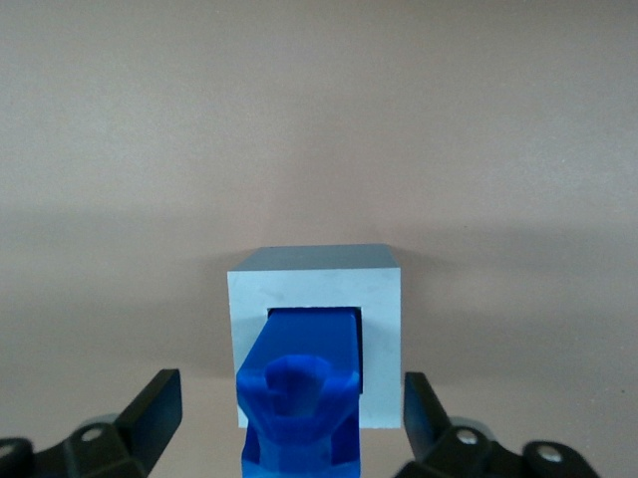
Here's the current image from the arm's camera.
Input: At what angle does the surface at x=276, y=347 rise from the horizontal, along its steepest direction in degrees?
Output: 89
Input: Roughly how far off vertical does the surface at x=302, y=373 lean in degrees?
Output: 78
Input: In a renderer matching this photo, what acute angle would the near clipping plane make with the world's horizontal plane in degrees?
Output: 9
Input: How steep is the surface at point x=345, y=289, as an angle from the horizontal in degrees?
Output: 0
